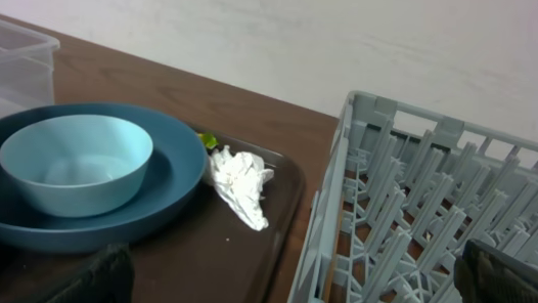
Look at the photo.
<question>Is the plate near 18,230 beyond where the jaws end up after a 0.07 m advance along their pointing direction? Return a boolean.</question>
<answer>true</answer>
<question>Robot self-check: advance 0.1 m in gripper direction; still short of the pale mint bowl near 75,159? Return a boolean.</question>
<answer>true</answer>
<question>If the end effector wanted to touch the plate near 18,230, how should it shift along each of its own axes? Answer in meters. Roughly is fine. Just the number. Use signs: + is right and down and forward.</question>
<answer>[-0.18, 0.07, 0.10]</answer>
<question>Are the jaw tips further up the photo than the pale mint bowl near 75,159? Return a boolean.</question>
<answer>false</answer>
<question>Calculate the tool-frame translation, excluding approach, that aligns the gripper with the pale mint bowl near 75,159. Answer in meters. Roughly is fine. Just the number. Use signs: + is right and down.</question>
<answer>[-0.22, 0.08]</answer>
